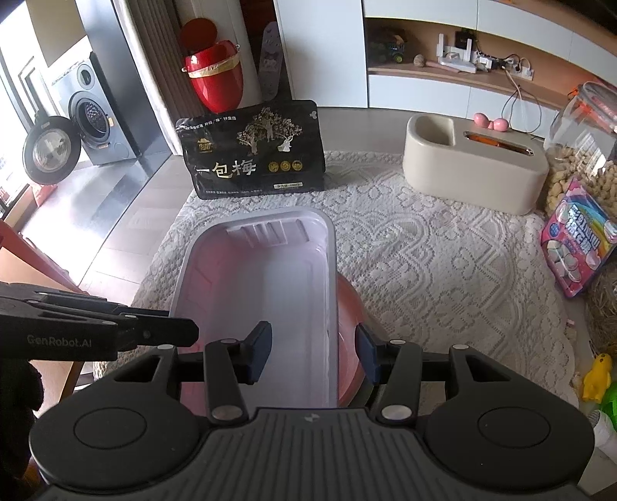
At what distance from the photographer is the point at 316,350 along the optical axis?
16.2 centimetres

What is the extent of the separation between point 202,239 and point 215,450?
0.166 meters

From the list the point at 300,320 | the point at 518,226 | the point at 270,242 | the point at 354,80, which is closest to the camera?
the point at 300,320

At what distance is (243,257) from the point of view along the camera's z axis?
8.14 inches

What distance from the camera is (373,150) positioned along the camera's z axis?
122.9 centimetres

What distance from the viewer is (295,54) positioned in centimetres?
127.7

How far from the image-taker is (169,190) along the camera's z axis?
1235 millimetres

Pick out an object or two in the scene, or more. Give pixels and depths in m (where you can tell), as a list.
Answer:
- black snack bag (255, 154): 0.424 m
- pink candy pack (579, 250)
- beige tissue box (474, 169): 0.356 m
- lace-covered table (424, 269)
- red bowl (351, 320)

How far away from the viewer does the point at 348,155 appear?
20.65 inches

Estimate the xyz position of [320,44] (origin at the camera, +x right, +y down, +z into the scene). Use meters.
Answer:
(0.038, -1.132, 1.197)

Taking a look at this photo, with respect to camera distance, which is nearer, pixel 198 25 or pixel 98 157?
pixel 198 25

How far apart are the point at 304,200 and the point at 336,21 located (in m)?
1.258

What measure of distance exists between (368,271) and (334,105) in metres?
1.455

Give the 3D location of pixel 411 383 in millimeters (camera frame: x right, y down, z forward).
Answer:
(26, 32, 68)

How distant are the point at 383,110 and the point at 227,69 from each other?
875 mm

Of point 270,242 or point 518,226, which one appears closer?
point 270,242

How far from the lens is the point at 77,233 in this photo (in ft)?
3.979

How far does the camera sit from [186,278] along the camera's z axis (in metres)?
0.176
